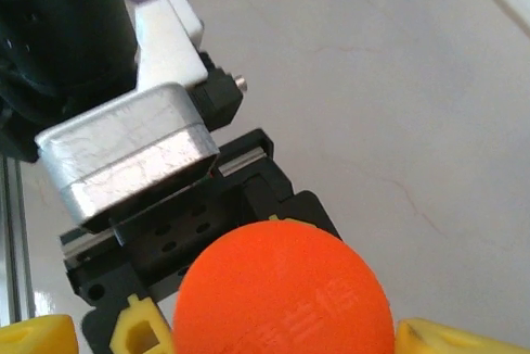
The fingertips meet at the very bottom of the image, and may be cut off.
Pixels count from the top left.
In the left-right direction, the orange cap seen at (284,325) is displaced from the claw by 1 centimetre right.
